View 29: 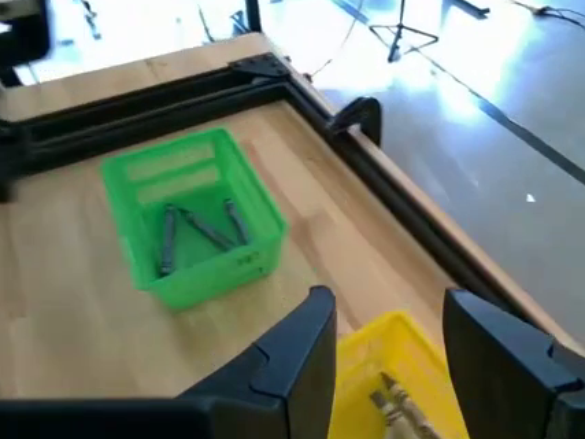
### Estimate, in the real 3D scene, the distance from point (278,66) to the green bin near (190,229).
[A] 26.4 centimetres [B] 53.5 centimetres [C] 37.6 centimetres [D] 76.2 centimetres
A

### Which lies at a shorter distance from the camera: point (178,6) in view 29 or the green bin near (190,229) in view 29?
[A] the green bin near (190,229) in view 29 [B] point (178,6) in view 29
A

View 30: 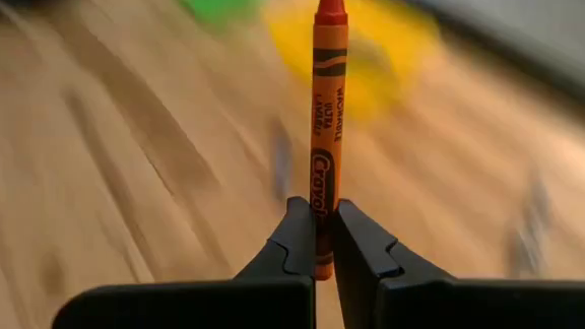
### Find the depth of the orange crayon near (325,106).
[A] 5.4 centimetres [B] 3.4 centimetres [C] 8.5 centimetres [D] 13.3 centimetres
C

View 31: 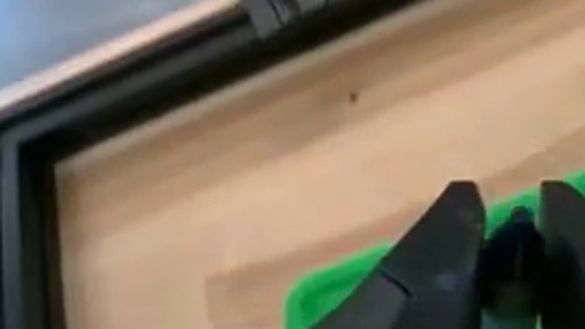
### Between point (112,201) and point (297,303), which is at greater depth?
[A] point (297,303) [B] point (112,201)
B

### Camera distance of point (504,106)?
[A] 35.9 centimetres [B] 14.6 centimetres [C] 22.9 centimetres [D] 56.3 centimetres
C

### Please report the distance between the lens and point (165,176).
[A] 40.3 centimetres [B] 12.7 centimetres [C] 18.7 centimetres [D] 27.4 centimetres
D

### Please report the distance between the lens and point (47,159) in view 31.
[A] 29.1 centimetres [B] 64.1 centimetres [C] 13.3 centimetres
A

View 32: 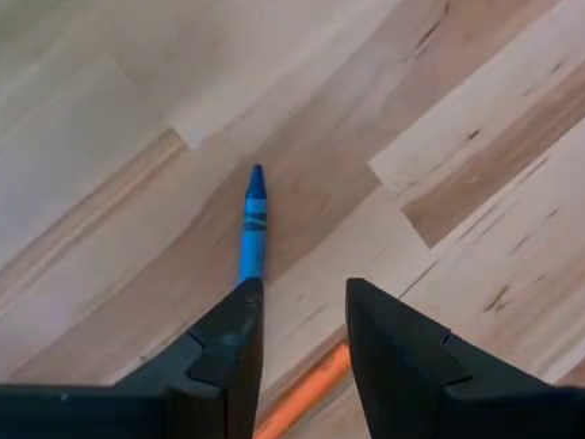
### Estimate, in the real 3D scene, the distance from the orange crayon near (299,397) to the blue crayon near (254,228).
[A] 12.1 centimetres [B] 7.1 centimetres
B

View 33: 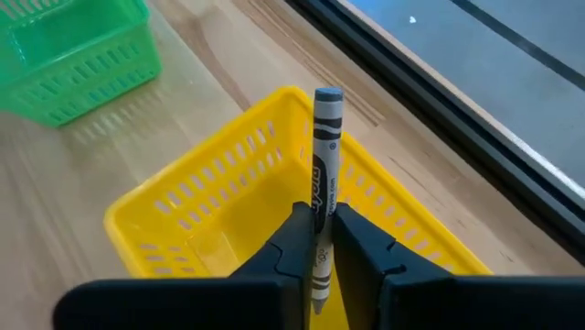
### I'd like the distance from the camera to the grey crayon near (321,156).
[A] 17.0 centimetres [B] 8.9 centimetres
B

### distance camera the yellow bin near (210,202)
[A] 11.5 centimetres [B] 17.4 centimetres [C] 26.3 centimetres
B

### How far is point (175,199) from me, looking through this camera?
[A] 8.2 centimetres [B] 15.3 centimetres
B

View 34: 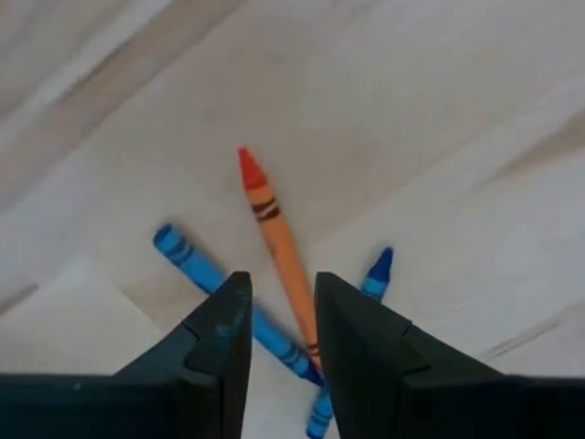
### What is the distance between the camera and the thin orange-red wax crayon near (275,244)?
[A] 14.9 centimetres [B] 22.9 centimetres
A

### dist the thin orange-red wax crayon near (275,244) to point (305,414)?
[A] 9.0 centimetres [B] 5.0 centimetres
A

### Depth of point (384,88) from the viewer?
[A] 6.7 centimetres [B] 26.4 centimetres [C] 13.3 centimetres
C

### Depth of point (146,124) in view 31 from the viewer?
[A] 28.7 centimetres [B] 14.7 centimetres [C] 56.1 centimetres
A

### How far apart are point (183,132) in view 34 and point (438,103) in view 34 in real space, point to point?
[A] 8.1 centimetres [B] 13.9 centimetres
A

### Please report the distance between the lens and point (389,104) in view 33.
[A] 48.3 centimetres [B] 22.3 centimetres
B

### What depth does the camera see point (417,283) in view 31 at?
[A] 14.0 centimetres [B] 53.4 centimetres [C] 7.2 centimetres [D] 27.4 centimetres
C

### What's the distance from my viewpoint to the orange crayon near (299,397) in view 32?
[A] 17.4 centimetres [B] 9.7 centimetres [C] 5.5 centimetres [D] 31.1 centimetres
A

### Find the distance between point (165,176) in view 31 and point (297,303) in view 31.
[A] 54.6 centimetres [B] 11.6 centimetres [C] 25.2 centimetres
B

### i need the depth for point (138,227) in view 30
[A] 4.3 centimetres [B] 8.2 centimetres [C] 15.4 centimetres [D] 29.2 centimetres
D

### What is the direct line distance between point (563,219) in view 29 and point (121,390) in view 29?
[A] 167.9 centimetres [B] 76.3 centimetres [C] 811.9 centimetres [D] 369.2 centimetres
A

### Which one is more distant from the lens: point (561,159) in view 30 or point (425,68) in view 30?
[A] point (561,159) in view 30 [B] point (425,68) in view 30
B

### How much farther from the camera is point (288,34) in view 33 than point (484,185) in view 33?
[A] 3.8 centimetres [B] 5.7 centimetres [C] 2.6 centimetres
B

